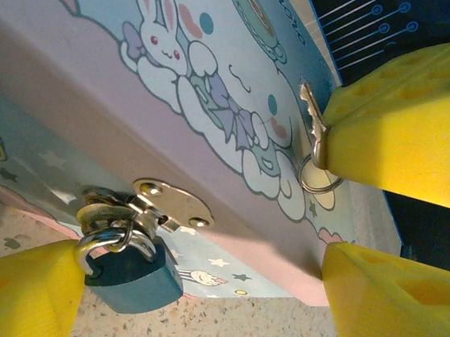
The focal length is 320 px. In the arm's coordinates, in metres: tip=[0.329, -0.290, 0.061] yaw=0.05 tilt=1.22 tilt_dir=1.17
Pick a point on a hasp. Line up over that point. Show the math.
Hasp: at (172, 204)
Spot straight below the gripper: (203, 258)
Gap right in the picture ≈ -0.029 m
Gap up in the picture ≈ 0.005 m
Picture right, in the arm's axes = (cos(yaw), sin(yaw)) = (cos(0.05), sin(0.05)) = (0.999, 0.050)
Picture up, in the arm's axes = (-sin(yaw), cos(yaw)) = (-0.050, 0.999)
Move = gap right · picture right + gap up · picture up = -0.029 · (0.999, 0.050) + 0.005 · (-0.050, 0.999) = (-0.029, 0.004) m
New position = tip + move = (0.329, -0.290) + (-0.029, 0.004) = (0.300, -0.286) m
Distance to move = √((-0.029)² + 0.004²) = 0.029 m
Lined up to begin with (within 0.02 m)? 0.029 ≥ 0.02, so no
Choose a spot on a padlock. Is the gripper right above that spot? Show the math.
Padlock: at (133, 275)
Spot straight below the gripper: (203, 258)
Gap right in the picture ≈ -0.018 m
Gap up in the picture ≈ -0.006 m
Picture right, in the arm's axes = (cos(yaw), sin(yaw)) = (cos(0.05), sin(0.05)) = (0.999, 0.050)
Picture up, in the arm's axes = (-sin(yaw), cos(yaw)) = (-0.050, 0.999)
Move = gap right · picture right + gap up · picture up = -0.018 · (0.999, 0.050) + (-0.006) · (-0.050, 0.999) = (-0.018, -0.007) m
New position = tip + move = (0.329, -0.290) + (-0.018, -0.007) = (0.311, -0.297) m
Distance to move = √((-0.018)² + (-0.007)²) = 0.019 m
Lined up (within 0.02 m)? 0.019 < 0.02, so yes
